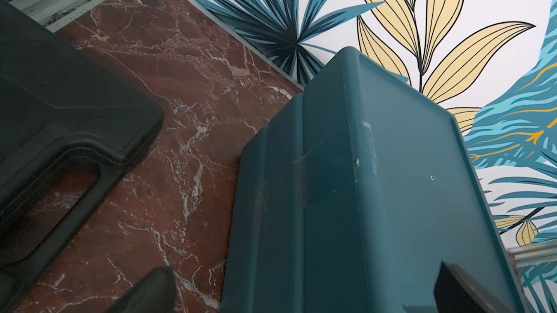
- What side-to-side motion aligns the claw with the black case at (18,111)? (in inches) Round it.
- left: 9 in
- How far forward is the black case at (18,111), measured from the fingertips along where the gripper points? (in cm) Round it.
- 13 cm
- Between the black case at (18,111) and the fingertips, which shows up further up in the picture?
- the black case at (18,111)
